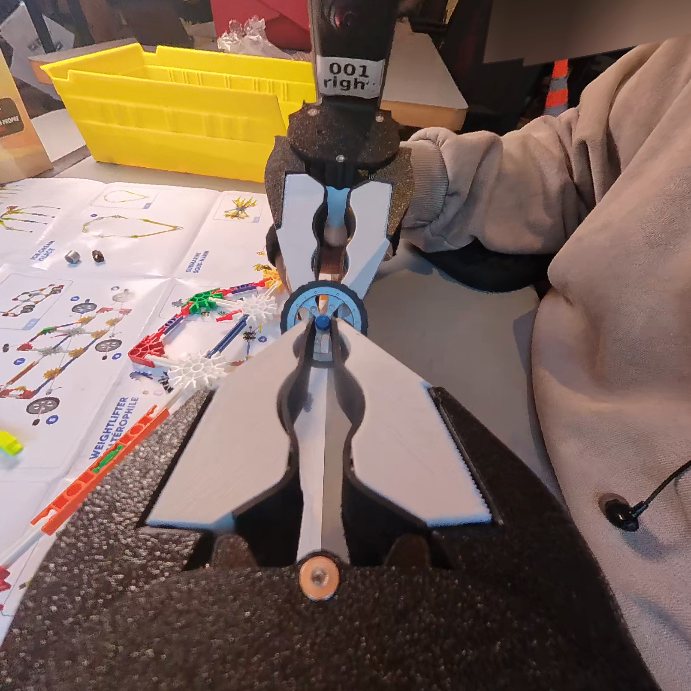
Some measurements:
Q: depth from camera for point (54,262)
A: approximately 311mm
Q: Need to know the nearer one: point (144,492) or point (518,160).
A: point (144,492)
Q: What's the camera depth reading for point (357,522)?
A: approximately 75mm
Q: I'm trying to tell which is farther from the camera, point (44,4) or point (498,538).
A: point (44,4)
